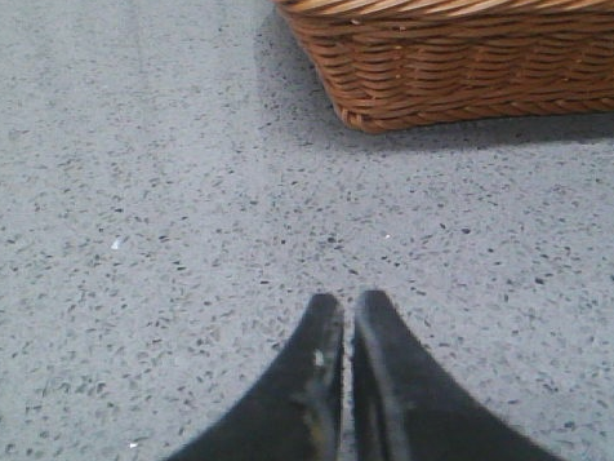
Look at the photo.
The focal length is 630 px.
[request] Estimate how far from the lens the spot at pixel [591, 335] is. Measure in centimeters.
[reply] 17.4cm
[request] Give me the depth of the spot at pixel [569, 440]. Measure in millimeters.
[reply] 150mm
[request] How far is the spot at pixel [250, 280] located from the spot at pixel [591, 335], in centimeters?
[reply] 9.8cm
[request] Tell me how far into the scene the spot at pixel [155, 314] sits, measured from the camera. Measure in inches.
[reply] 7.3in
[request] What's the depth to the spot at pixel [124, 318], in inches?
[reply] 7.3in
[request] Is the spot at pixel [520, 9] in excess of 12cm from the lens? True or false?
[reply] true
